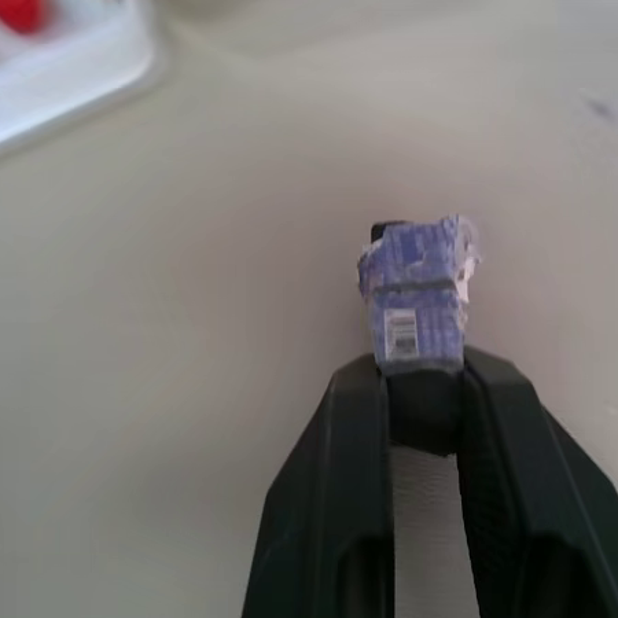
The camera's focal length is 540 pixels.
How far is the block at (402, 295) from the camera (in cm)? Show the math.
Actual size: about 1.8 cm
Endpoints: (363, 297), (468, 293)
Apparent size = sqrt((468 - 363)^2 + (297 - 293)^2) = 105 px
Depth = focal length * actual size / apparent size = 540 * 1.8 / 105 = 9.3 cm
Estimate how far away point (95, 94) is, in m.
0.151
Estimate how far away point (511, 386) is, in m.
0.077
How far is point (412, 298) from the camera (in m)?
0.091
